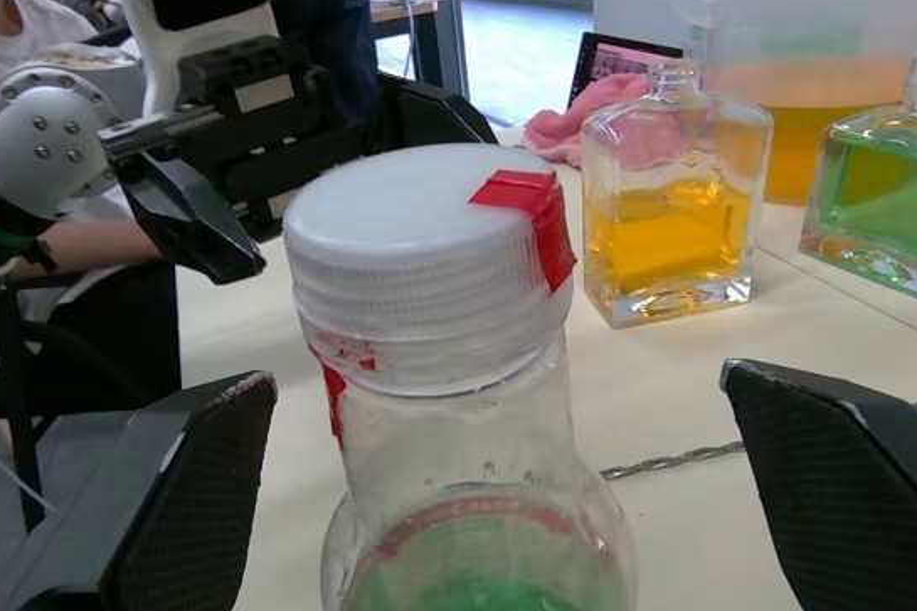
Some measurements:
Would a sticker reading 'bigger of the pair' be misplaced if it went on the white cap at (424, 285) rather than the bottle at (675, 159)?
Yes

If your backpack had only a little room left, which would be easier to squeeze in: the bottle at (675, 159) or the white cap at (424, 285)?
The white cap

Dragging both straight at the camera, does the bottle at (675, 159) reach it before the white cap at (424, 285)?
No

Hauling the white cap at (424, 285) over to the bottle at (675, 159), which side of the white cap at (424, 285) is the leading side, right or left?
Right

